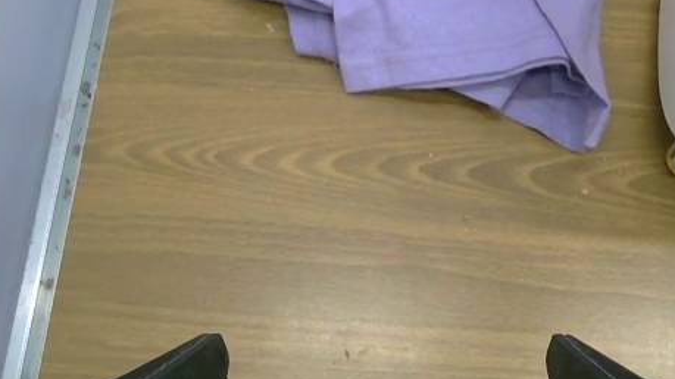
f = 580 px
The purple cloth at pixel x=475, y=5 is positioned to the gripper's right.
